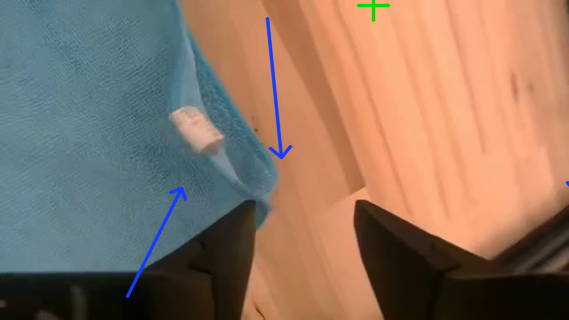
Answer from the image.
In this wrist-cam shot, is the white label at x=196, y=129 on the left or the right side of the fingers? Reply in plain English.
Compared with the jaws, the white label at x=196, y=129 is off to the left.

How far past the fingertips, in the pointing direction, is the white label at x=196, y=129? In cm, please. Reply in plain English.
Projected onto the approach axis, the distance from the fingertips to the white label at x=196, y=129 comes to 5.8 centimeters.

